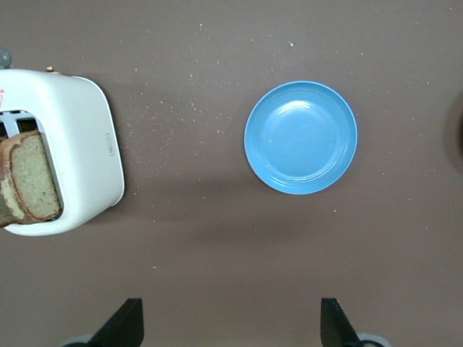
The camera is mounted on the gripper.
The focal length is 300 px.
Which way the blue plate at pixel [300, 134] moves to reach the toaster at pixel [66, 107], left or right in the image: left.
The blue plate at pixel [300, 134], compared to the bread at pixel [28, 192], appears on the right side in the image.
toward the blue plate at pixel [300, 134], the camera-relative depth direction for the bread at pixel [28, 192]: farther
The way the blue plate at pixel [300, 134] must go, vertically in the frame, to land at the bread at pixel [28, 192] is down.
